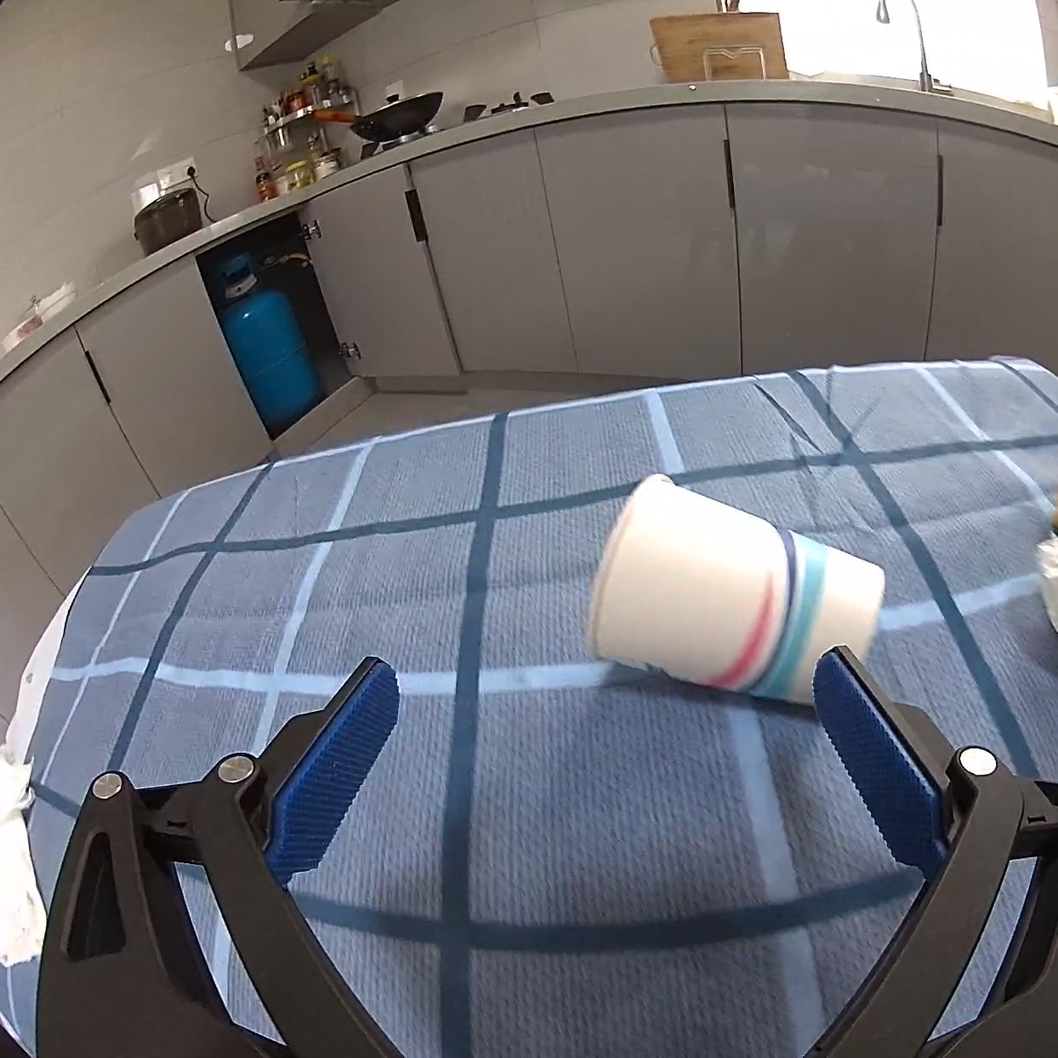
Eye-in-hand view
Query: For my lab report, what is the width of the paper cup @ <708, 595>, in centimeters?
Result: 5.7 centimeters, roughly.
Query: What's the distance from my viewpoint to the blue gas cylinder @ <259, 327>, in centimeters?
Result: Close to 131.5 centimeters.
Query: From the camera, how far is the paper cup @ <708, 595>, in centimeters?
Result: Its depth is about 15.6 centimeters.
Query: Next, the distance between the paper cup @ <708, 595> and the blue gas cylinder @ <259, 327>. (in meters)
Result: They're about 1.704 meters apart.
